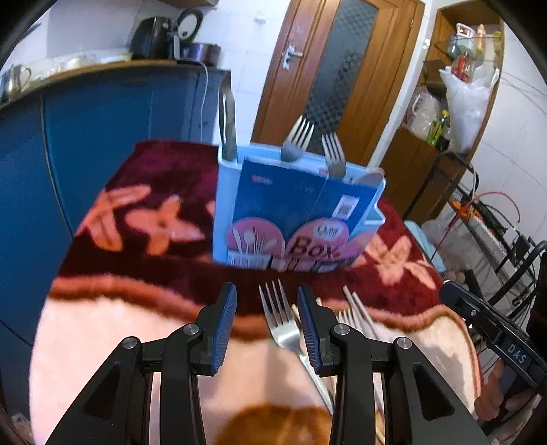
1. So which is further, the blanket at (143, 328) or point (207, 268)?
point (207, 268)
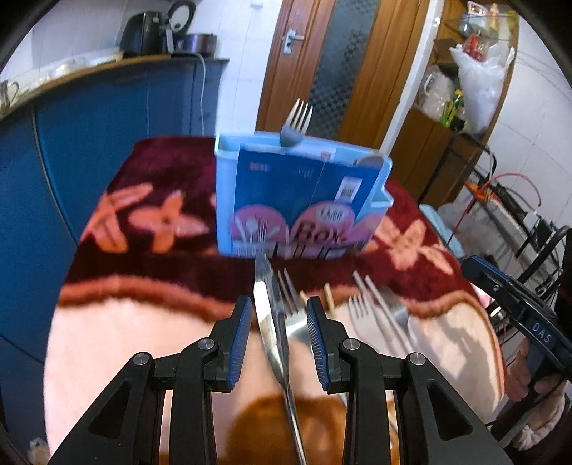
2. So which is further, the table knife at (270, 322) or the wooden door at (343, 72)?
wooden door
